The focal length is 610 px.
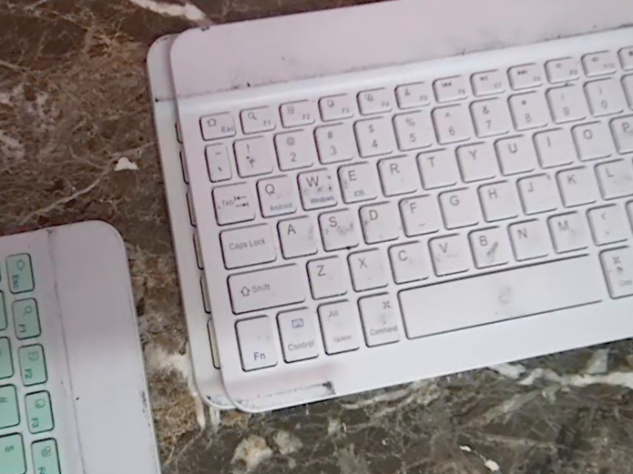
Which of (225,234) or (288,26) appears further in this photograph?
(288,26)

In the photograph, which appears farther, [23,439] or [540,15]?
[540,15]

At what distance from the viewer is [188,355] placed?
0.780 ft

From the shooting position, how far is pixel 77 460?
0.21 metres

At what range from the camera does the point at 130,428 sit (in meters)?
0.22

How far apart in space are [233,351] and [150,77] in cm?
11.5

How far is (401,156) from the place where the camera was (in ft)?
0.91

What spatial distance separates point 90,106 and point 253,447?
148mm

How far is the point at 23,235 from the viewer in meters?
0.23

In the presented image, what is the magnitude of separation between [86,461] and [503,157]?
0.697 ft

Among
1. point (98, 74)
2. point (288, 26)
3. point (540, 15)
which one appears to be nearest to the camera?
point (98, 74)

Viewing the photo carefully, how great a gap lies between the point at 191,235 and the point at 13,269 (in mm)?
70

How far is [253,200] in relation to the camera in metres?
0.26

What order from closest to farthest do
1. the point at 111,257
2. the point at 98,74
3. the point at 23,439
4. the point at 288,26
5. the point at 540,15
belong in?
the point at 23,439, the point at 111,257, the point at 98,74, the point at 288,26, the point at 540,15

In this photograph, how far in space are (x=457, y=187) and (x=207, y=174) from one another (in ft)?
0.36

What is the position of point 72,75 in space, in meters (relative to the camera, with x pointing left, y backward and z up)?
(0.105, -0.256, 0.063)

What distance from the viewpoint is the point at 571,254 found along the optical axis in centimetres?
28.5

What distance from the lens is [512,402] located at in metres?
0.27

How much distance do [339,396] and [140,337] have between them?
0.08 m

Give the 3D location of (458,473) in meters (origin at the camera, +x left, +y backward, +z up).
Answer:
(-0.056, -0.253, -0.091)

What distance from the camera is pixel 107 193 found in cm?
24.7

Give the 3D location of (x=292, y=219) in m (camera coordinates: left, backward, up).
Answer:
(0.012, -0.258, 0.006)

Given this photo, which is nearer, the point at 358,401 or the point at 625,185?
the point at 358,401
